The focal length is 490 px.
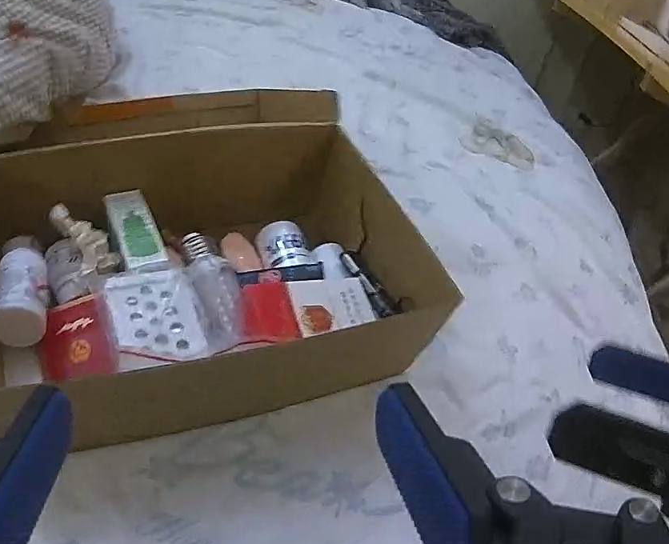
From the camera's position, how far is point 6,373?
0.815ft

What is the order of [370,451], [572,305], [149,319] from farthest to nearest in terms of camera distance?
[572,305], [370,451], [149,319]

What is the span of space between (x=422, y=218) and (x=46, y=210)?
34.4 centimetres

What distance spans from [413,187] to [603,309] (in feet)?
0.814

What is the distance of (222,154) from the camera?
1.167 ft

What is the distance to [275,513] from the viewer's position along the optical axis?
265mm

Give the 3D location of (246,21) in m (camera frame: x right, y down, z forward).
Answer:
(-0.135, -0.435, 0.769)

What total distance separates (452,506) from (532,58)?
1.343 m

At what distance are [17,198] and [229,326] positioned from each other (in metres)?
0.179

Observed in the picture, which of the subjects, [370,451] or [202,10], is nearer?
[370,451]

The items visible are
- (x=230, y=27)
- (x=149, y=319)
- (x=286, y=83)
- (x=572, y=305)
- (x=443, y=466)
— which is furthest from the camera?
(x=230, y=27)

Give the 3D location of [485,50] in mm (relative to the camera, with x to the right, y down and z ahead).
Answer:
(340, -454, 941)

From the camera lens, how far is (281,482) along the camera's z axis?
11.02 inches

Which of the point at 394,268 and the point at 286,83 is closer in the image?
the point at 394,268

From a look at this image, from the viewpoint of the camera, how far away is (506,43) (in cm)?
114.0

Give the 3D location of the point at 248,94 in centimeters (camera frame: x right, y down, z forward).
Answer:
(-8.9, -19.5, 51.4)

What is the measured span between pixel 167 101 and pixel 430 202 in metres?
0.296

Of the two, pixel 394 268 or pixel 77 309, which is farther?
pixel 394 268

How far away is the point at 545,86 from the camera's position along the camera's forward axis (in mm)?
1215

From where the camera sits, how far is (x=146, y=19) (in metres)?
0.698

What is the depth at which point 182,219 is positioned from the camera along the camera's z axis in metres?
0.384

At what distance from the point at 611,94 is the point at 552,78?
0.577 feet

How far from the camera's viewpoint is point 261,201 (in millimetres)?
410
